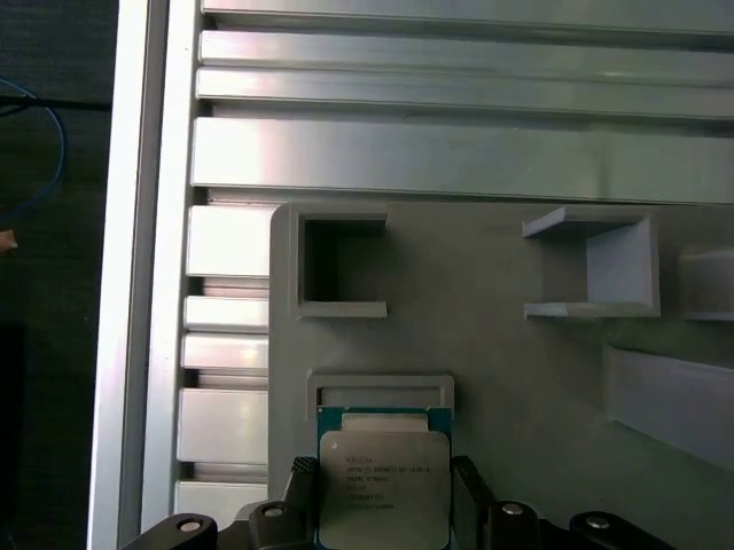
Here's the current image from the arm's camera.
<question>At what distance from the camera does the cpu near (384,482) appear (centimeters)? A rough figure will do. Digits only.</question>
<answer>14</answer>
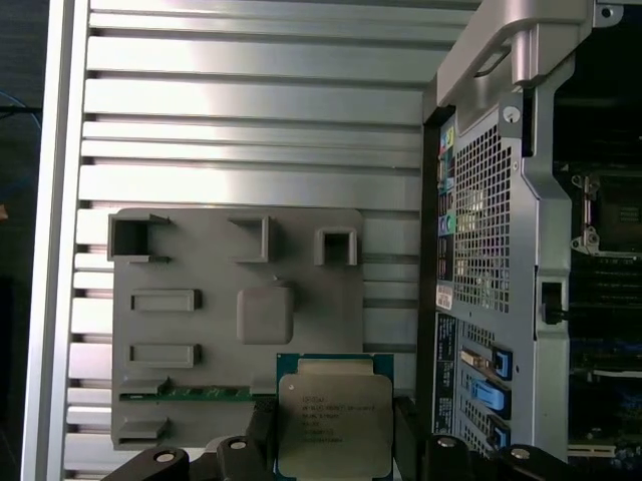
<question>At what distance from the camera does the point at (103,217) appear (centimeters)? A rough figure will do. Digits only.</question>
<answer>35</answer>
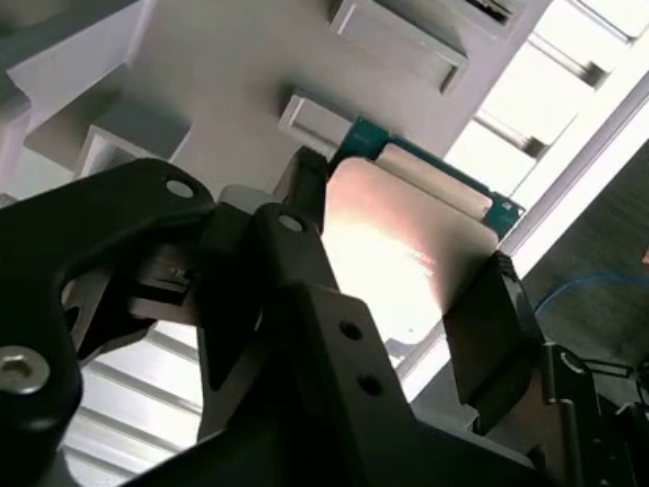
<question>At what distance from the camera does the cpu near (399,241) appear (centimeters)? A rough figure will do. Digits only.</question>
<answer>15</answer>
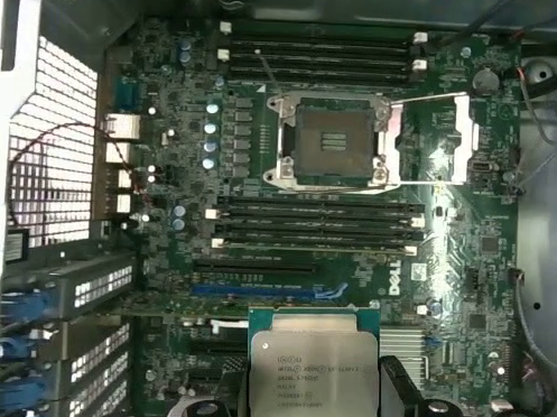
<question>At what distance from the camera does the cpu near (311,388) appear (centimeters)? A rough figure will do. Digits only.</question>
<answer>14</answer>
